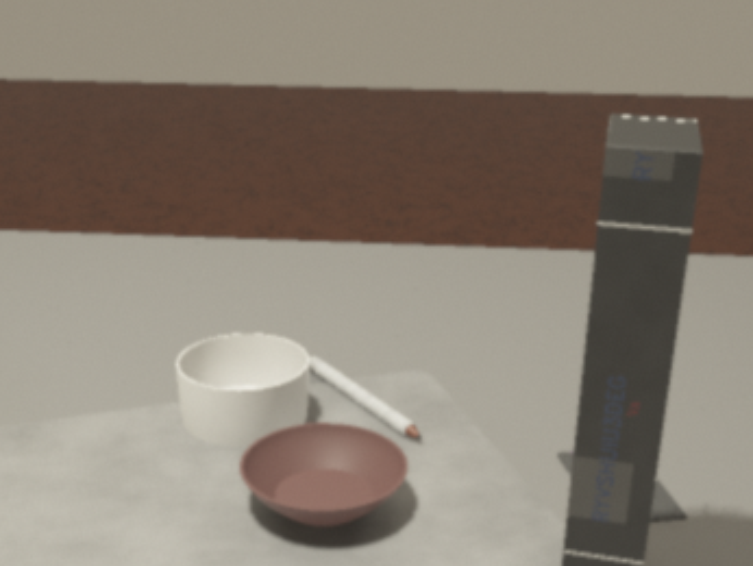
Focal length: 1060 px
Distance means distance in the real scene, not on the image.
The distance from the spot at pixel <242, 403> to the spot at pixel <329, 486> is 8.5 centimeters.
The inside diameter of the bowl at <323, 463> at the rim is 9.7 centimeters.
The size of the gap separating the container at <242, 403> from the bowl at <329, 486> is 2.8 centimeters.
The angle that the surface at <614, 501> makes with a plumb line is 0 deg.
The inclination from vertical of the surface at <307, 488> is 90 deg.
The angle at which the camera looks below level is 21 deg.
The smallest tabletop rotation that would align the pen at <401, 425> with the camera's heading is 35 deg.
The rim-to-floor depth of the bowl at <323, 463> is 2.2 centimeters.
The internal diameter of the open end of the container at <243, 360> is 8.8 centimeters.
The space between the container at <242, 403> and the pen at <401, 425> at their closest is 3.1 centimeters.
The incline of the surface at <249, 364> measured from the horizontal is 88 deg.
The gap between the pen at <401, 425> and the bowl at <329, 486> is 4.8 centimeters.
